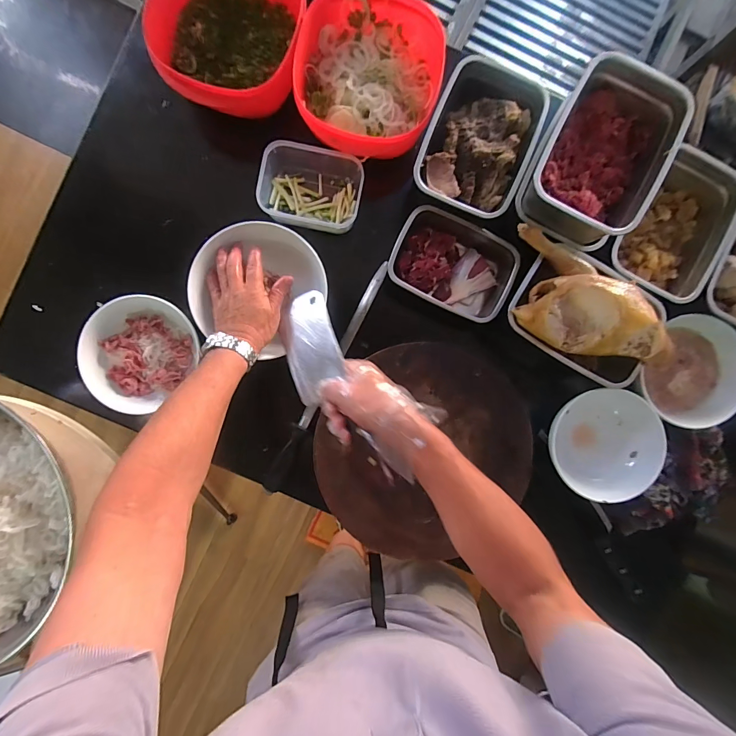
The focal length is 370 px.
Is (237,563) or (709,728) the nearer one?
(709,728)

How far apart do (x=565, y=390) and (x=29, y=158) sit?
69.94 inches

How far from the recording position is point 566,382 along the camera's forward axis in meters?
0.655

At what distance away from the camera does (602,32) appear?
1371 millimetres

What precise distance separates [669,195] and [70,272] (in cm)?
96.0

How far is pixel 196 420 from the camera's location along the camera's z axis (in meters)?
0.378

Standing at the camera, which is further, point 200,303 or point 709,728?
point 200,303

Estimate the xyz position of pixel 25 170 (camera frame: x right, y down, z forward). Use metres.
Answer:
(-1.147, -0.661, 1.231)

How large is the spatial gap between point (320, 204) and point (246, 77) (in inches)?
8.98

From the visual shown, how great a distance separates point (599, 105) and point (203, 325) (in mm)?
624

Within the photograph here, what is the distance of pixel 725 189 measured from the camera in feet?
1.784

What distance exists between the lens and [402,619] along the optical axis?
51.9 centimetres

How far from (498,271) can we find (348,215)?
26.0 centimetres

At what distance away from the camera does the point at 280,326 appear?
52.7cm

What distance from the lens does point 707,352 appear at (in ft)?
1.880

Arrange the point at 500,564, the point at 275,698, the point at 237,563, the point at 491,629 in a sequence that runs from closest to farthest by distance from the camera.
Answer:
the point at 275,698, the point at 500,564, the point at 491,629, the point at 237,563

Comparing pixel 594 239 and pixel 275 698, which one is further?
pixel 594 239

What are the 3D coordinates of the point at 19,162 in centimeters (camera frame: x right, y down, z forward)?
(-118.3, -69.8, 124.9)

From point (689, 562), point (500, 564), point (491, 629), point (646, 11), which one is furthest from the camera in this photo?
point (646, 11)

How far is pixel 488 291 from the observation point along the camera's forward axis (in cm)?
60.1

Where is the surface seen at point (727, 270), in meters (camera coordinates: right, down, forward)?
(0.521, -0.141, 0.533)

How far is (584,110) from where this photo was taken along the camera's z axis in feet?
1.643

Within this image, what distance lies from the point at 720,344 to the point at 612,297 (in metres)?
0.247
